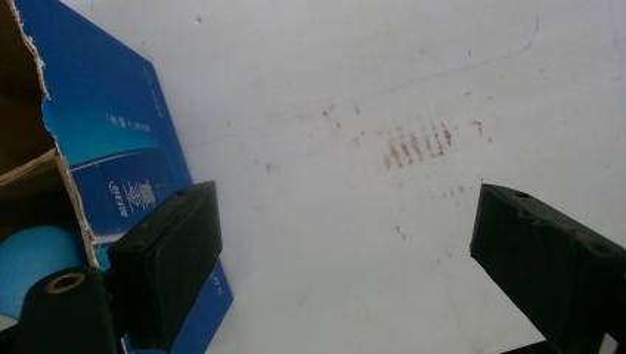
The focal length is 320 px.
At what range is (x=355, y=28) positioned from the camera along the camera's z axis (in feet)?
1.017

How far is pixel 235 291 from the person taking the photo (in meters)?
0.324

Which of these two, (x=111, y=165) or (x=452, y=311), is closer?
(x=111, y=165)

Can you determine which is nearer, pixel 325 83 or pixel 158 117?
pixel 158 117

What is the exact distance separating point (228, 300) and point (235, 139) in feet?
0.510

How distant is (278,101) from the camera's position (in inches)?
12.28

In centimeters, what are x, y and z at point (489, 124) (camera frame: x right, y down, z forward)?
(17.7, -5.3, 32.1)

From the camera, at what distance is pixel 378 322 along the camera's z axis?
1.089ft

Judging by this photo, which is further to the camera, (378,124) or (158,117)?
(378,124)

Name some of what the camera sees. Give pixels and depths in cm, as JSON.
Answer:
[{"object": "bottle", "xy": [33, 258], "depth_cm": 15.9}]

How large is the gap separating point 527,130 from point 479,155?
2.21 inches

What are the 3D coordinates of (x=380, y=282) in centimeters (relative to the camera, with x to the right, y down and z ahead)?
(6.9, 10.8, 32.9)

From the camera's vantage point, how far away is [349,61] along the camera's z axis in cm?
31.2

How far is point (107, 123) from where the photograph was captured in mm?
196

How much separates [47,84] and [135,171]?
0.236 ft

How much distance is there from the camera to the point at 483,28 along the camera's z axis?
1.031ft

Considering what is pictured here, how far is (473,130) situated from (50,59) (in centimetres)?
33.4

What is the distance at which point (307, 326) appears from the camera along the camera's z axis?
329 mm
